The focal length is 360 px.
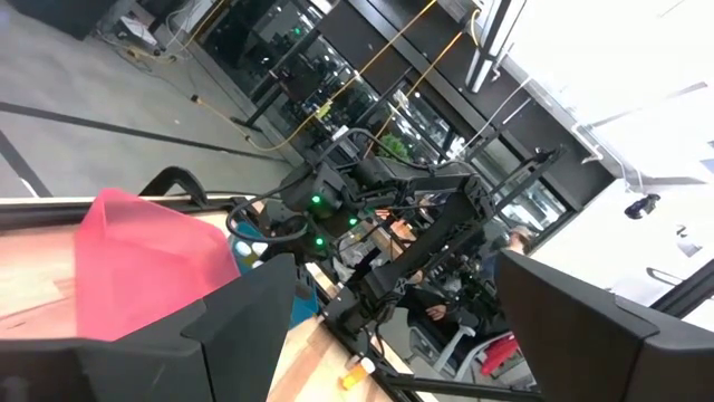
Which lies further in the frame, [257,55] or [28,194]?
[257,55]

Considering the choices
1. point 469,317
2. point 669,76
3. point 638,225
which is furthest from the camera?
point 638,225

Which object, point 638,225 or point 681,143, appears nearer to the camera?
point 681,143

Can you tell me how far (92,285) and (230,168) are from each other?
293.8 cm

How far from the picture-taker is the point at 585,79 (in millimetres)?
3536

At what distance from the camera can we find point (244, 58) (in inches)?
170.37

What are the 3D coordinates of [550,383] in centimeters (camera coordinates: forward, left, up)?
(8.0, -4.3, -4.0)

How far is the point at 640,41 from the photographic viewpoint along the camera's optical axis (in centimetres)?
289.2

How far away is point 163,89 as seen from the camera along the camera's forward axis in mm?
3231

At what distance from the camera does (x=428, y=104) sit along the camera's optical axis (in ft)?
13.156

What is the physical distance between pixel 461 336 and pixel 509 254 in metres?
2.352

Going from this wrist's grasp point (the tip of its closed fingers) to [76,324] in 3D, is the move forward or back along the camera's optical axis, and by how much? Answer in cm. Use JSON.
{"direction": "forward", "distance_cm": 25.3}

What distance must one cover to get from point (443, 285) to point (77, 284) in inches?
81.90

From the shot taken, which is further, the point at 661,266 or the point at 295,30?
the point at 295,30

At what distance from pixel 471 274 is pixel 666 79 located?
2482mm

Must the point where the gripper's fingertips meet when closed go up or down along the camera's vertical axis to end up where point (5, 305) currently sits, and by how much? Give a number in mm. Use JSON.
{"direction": "down", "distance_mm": 73}

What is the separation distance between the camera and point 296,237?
0.509m

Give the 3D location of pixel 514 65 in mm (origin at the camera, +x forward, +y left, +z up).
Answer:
(3931, -1689, 1522)

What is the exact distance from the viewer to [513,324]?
0.095 m

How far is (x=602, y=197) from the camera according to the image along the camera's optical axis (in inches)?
152.33

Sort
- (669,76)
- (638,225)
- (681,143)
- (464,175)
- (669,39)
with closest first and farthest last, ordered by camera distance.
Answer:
(464,175) < (669,39) < (669,76) < (681,143) < (638,225)

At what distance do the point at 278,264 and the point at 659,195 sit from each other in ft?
15.306

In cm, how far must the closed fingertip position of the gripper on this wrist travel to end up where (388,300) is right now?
65.1

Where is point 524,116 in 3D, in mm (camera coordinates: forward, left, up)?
(3971, -1814, 968)

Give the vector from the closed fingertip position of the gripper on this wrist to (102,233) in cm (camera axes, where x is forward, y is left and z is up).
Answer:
(28.6, 29.6, -1.3)

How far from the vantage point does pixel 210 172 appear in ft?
9.134

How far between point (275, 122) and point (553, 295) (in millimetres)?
4422
